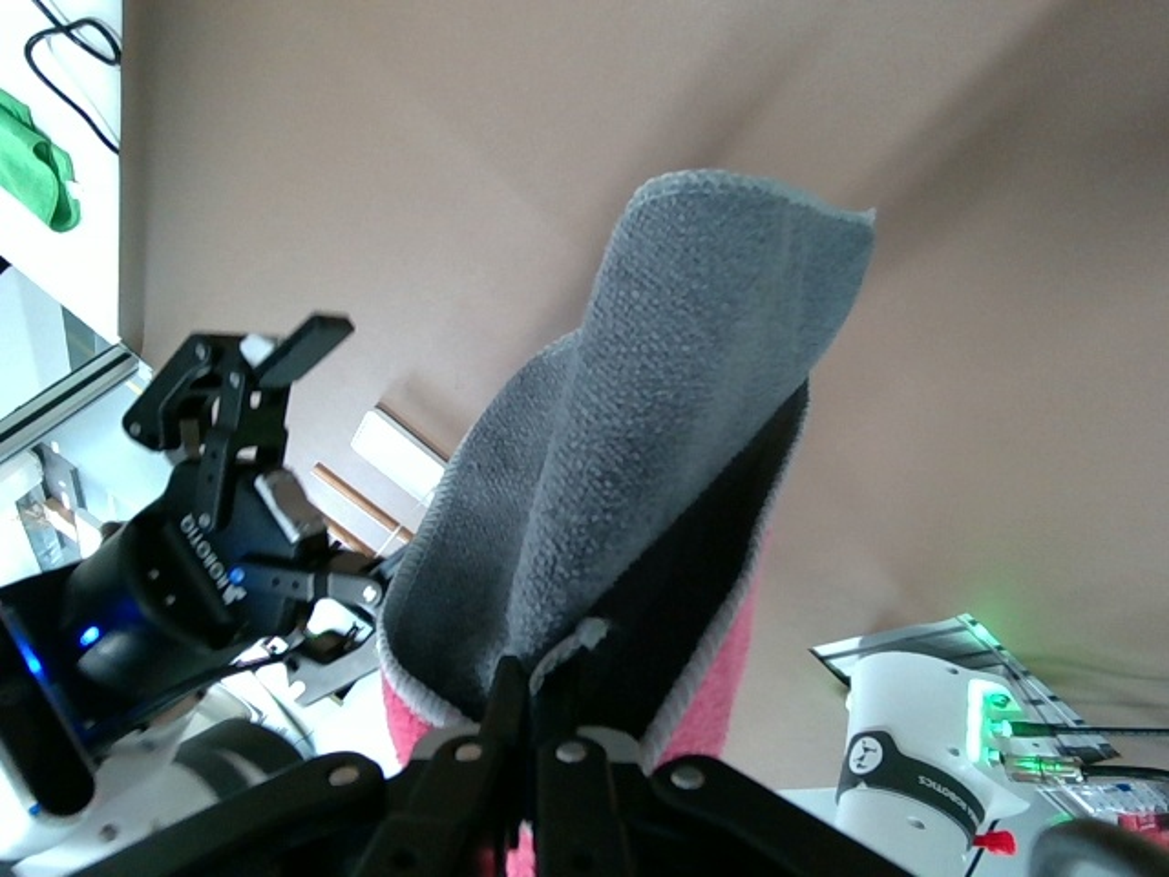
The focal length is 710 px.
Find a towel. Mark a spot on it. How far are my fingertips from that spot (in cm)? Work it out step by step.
Where the fingertips would meet: at (542, 698), depth ~ 16.4 cm
Towel: at (594, 525), depth ~ 16.0 cm
Forward = object depth - fingertip depth = 16.0 - 16.4 = -0.4 cm
Right of the fingertips ~ 1.2 cm
Down from the fingertips ~ -4.1 cm
Distance = sqrt(forward**2 + right**2 + down**2) = sqrt((-0.4)**2 + 1.2**2 + (-4.1)**2) = 4.3 cm
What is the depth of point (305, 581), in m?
0.306
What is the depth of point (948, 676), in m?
0.684
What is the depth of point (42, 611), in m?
0.314
